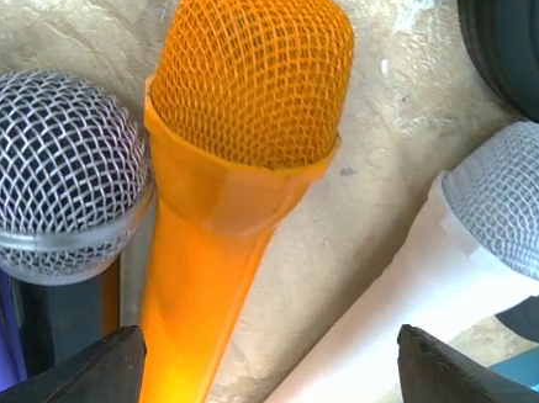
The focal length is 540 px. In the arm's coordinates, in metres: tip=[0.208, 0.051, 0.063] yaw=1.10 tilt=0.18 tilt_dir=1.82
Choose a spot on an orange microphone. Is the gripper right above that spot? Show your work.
Orange microphone: at (247, 85)
Where the gripper would land: (255, 300)
Gap right in the image ≈ -0.002 m
Gap up in the image ≈ 0.072 m
Image right, in the arm's axes = (cos(yaw), sin(yaw)) = (cos(1.10), sin(1.10)) = (0.454, 0.891)
Image up, in the arm's axes = (-sin(yaw), cos(yaw)) = (-0.891, 0.454)
Move = gap right · image right + gap up · image up = -0.002 · (0.454, 0.891) + 0.072 · (-0.891, 0.454) = (-0.065, 0.031) m
Goal = tip + move = (0.208, 0.051) + (-0.065, 0.031) = (0.143, 0.082) m
Length of the move = √((-0.065)² + 0.031²) = 0.072 m
Lined up (within 0.02 m)? 0.072 ≥ 0.02, so no
